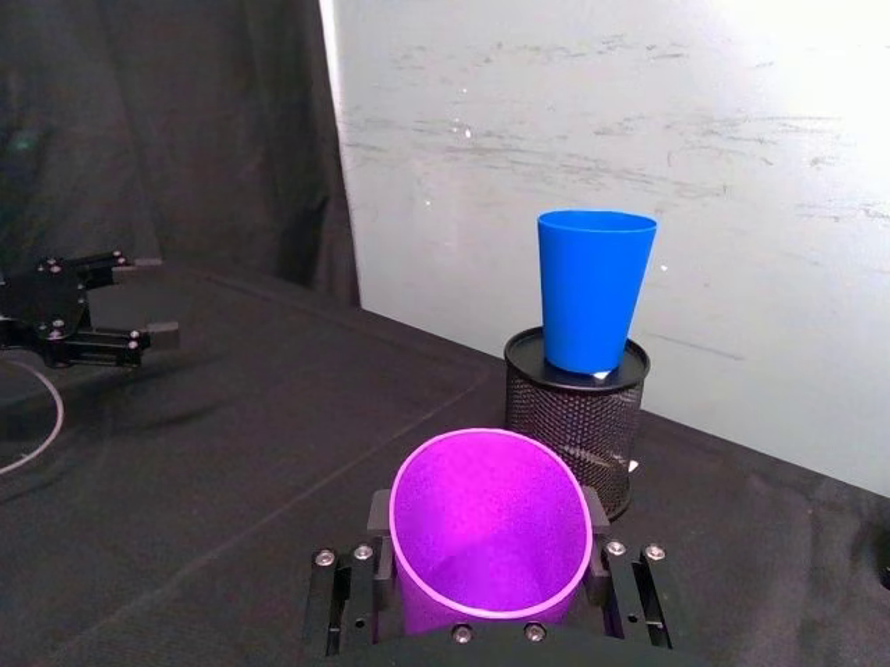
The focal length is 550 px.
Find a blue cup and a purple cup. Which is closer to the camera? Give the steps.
Blue cup: pixel (594, 250), depth ≈ 27.1 cm
Purple cup: pixel (490, 517), depth ≈ 17.0 cm
Comparison: 17.0 < 27.1
Closer to the camera: purple cup
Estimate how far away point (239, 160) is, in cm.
88.4
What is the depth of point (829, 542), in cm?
31.7
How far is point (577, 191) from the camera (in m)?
0.73
